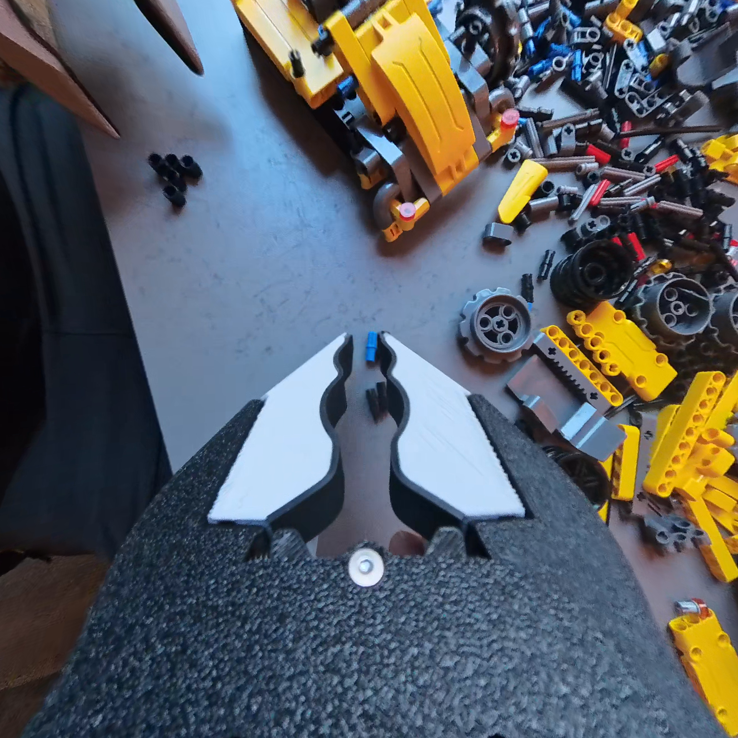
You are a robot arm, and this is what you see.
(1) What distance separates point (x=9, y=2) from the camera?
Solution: 11.1 centimeters
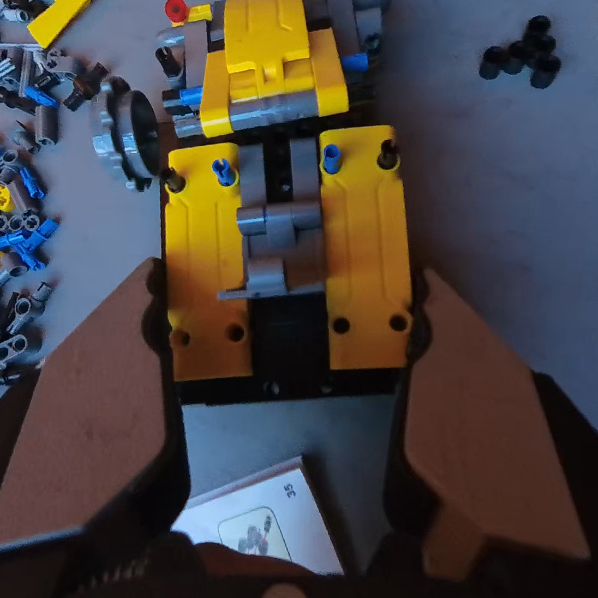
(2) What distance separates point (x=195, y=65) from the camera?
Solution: 14.4 centimeters
